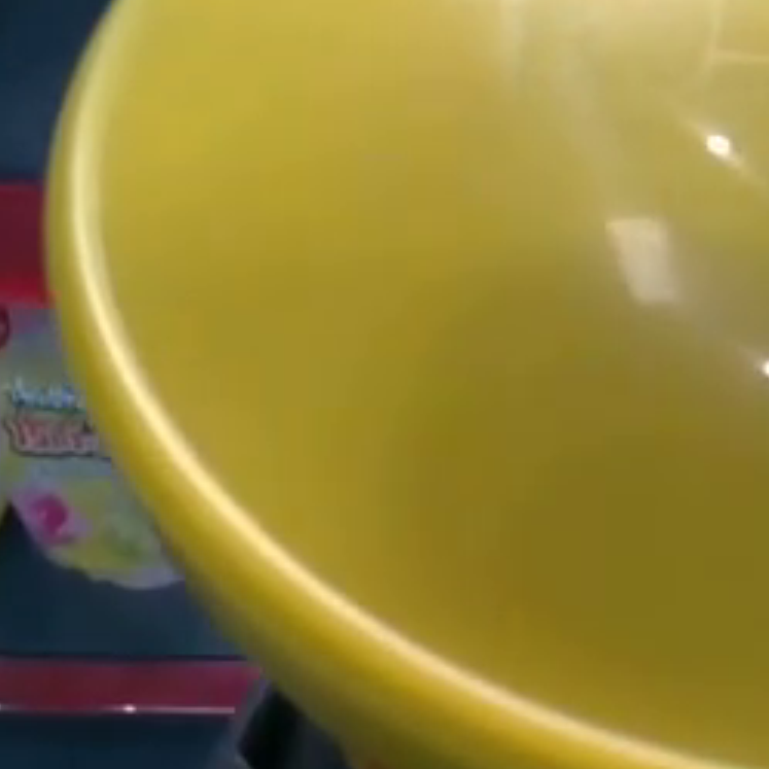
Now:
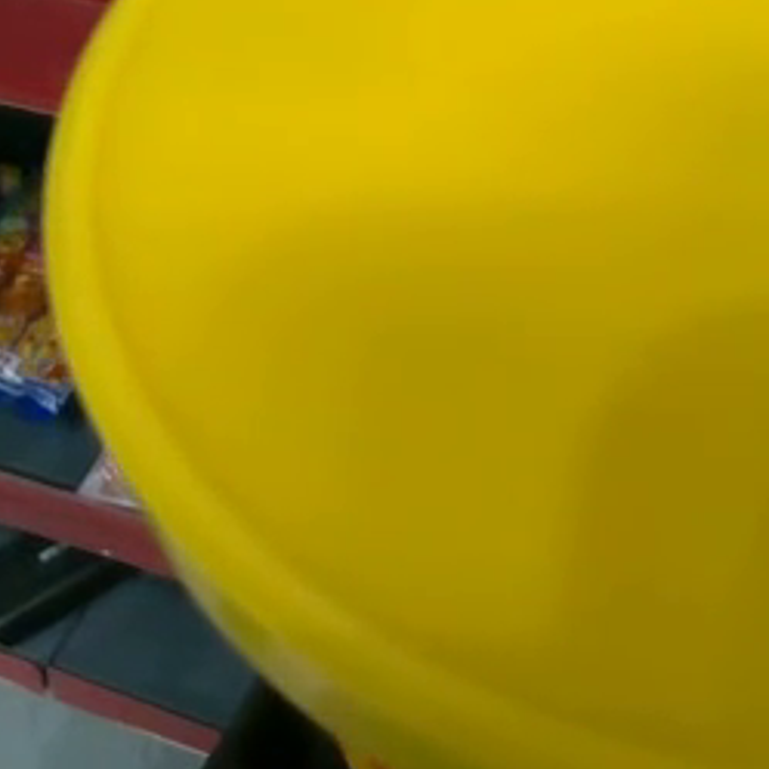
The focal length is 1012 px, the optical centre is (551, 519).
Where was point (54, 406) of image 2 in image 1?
out of view
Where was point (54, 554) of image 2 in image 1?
out of view
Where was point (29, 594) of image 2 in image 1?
out of view
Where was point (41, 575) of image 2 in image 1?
out of view
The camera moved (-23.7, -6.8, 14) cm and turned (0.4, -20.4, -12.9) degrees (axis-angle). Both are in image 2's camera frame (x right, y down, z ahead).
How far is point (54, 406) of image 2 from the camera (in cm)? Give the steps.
Same point in image 1: out of view, so can't triangulate
Estimated depth ≈ 71.6 cm
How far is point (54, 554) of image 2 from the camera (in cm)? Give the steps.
Same point in image 1: out of view, so can't triangulate
Estimated depth ≈ 111.5 cm
